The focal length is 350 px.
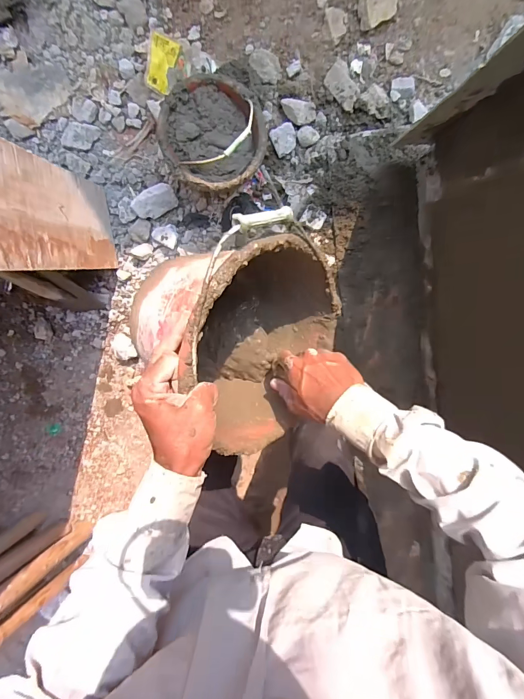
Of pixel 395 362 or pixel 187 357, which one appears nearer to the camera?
pixel 187 357

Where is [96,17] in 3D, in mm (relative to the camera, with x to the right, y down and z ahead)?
(-482, -967, 1032)

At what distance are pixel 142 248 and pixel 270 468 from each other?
0.91 m

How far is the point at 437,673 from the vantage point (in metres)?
0.22

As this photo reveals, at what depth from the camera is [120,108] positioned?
1070 mm

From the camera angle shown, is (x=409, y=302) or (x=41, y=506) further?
(x=41, y=506)

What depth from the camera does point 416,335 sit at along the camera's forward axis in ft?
3.96

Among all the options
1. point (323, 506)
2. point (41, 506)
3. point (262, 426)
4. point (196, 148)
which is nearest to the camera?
point (262, 426)

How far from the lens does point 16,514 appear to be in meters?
1.33

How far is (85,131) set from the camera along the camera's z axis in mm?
1089

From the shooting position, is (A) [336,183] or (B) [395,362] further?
(B) [395,362]

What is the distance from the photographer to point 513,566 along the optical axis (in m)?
0.29

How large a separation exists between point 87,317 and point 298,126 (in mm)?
902

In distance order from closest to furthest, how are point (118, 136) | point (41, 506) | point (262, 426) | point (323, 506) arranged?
point (262, 426) → point (323, 506) → point (118, 136) → point (41, 506)

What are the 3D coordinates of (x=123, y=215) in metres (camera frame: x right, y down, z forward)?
(-0.442, -0.425, 1.126)

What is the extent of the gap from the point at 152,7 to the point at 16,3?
399mm

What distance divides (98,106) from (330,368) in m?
1.14

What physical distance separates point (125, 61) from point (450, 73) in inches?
37.90

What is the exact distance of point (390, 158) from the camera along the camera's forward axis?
1.04 metres

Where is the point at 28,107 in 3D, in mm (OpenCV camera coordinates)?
(-715, -742, 1086)

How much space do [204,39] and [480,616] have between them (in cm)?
140.3

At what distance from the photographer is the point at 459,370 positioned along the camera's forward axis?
3.021 feet

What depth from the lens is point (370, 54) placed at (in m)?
1.04
